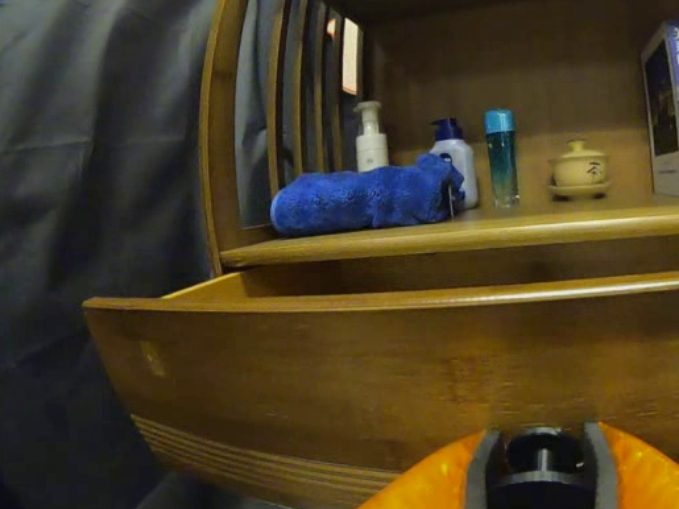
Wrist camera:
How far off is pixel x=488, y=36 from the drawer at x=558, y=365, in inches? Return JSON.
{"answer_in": 26.3}
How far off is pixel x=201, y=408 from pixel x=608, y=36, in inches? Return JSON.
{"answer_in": 28.8}
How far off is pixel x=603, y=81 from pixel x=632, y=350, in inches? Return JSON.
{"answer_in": 23.7}
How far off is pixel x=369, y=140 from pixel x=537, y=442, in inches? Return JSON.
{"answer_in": 22.4}
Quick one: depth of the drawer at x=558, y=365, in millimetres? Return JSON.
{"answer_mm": 129}
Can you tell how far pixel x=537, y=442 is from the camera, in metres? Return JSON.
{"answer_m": 0.129}
